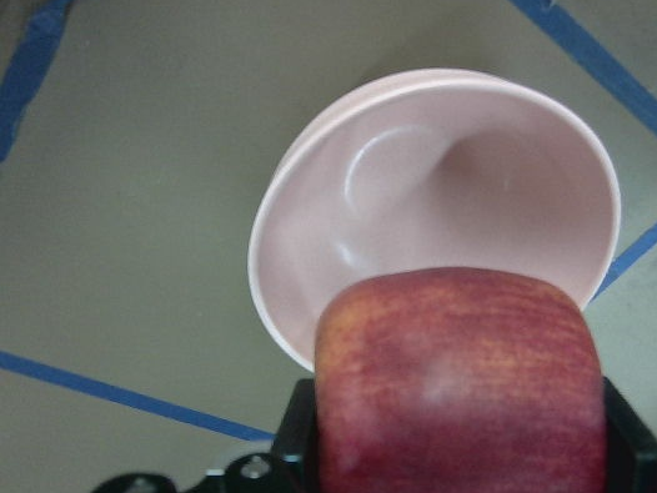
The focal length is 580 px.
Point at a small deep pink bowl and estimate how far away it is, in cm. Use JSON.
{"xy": [437, 166], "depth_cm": 22.7}
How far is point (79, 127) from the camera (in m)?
0.193
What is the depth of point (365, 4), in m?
0.187
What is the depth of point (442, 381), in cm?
12.2
